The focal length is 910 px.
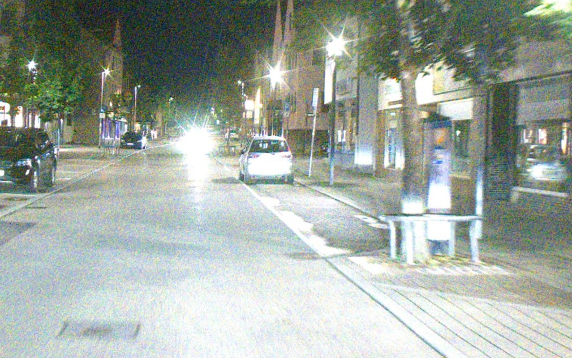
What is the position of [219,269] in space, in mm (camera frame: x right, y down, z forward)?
(-818, 1061, 11270)

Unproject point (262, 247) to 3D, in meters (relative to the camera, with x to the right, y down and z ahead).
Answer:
(-0.35, 0.97, 13.66)

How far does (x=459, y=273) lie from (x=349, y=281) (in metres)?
1.28

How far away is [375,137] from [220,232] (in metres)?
24.5

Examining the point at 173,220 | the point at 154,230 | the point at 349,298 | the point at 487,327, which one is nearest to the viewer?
the point at 487,327

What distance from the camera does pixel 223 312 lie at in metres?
8.43

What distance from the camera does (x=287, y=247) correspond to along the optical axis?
13.7 metres

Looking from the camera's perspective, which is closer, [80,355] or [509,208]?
[80,355]

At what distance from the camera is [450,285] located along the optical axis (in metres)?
10.0

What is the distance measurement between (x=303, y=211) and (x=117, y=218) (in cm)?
416

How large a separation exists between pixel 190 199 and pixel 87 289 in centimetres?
1326

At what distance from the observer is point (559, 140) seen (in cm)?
2112

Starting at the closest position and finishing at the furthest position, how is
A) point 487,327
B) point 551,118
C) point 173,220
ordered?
1. point 487,327
2. point 173,220
3. point 551,118

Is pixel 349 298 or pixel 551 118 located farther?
pixel 551 118

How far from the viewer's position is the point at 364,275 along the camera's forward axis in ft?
36.0

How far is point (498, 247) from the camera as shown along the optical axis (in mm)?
13709

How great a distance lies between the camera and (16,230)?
51.0 ft

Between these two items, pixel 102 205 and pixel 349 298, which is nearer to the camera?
pixel 349 298

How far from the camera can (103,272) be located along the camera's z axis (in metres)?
10.8

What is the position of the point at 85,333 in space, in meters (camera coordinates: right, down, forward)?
(-1.62, 1.19, 7.33)

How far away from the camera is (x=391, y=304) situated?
8.97m

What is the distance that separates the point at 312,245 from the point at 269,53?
216 feet

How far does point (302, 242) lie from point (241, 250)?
168 cm
